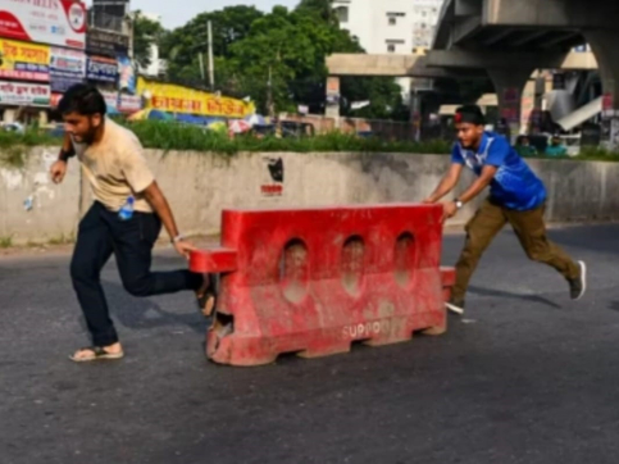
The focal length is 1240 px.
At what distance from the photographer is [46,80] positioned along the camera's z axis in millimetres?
55187

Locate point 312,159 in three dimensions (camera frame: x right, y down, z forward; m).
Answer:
(0.04, -1.03, 17.67)

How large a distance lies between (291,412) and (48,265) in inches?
278

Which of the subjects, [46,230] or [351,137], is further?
[351,137]

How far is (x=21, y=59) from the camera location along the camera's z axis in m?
53.8

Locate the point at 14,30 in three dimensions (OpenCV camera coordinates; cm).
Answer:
(-1294, -886, 5438)

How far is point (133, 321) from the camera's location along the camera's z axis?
8.72 meters

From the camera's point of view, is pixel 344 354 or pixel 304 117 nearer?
pixel 344 354

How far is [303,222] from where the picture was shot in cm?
738

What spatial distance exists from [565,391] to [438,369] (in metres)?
0.82

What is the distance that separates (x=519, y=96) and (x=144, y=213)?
207ft

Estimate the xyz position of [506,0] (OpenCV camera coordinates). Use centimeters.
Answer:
(657, -770, 4115)

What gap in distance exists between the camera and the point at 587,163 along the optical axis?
2336cm

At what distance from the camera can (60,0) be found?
189ft

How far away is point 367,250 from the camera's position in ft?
25.6

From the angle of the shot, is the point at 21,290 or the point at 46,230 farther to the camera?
the point at 46,230

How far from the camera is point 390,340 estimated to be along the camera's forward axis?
26.1 feet

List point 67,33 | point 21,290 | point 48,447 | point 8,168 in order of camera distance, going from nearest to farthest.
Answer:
point 48,447, point 21,290, point 8,168, point 67,33

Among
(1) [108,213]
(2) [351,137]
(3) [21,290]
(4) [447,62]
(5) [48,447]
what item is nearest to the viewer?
(5) [48,447]

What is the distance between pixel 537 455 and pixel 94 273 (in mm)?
2836

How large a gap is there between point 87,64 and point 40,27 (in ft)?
14.1

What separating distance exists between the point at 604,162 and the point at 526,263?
35.0 feet

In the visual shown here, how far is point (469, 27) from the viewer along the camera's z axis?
58.3 meters
